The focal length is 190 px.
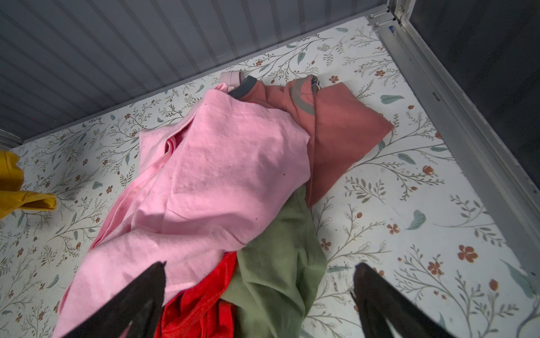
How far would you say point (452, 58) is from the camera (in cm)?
32.7

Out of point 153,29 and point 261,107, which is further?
point 153,29

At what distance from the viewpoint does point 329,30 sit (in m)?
0.41

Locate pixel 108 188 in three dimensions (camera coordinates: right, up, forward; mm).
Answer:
(-330, -49, 412)

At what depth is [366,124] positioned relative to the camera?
0.887ft

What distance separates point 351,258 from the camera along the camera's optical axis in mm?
235

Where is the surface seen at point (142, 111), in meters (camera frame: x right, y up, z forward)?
(-0.303, 0.127, 0.490)

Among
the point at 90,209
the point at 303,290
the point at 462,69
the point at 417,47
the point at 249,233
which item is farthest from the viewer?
the point at 90,209

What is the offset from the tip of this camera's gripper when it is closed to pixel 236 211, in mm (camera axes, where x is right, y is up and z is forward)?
(-21, 10, 81)

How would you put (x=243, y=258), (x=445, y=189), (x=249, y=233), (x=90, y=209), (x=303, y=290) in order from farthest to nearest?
(x=90, y=209)
(x=445, y=189)
(x=303, y=290)
(x=243, y=258)
(x=249, y=233)

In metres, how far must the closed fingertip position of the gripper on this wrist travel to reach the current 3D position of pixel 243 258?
0.10

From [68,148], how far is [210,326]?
612 millimetres

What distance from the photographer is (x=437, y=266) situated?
20.8 cm

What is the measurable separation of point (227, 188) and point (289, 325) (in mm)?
129

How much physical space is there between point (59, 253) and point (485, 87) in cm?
79.2

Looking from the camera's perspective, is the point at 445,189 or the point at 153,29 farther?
the point at 153,29

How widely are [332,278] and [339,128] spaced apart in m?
0.19

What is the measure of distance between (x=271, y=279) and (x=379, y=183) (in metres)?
0.19

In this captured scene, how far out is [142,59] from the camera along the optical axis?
47.2 cm

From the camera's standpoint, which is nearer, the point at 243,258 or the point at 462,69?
the point at 243,258

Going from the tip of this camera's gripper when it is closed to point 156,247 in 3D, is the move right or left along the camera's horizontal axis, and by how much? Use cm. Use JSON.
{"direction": "left", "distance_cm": 8.0}

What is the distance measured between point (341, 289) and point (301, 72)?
1.149 ft

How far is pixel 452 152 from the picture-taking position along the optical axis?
0.852ft

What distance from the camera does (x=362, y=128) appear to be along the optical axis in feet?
0.89

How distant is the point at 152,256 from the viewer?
147mm

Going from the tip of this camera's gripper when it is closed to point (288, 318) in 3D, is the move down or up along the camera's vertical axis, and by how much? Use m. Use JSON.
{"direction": "down", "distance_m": 0.081}

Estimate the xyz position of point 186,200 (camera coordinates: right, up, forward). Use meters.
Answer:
(-0.071, -0.033, 0.183)
